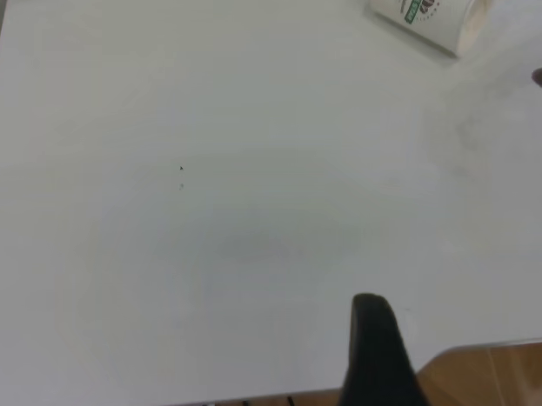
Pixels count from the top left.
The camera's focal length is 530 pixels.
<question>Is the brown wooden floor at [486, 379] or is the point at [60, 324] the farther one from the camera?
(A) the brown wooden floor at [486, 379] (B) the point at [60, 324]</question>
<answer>(A) the brown wooden floor at [486, 379]</answer>
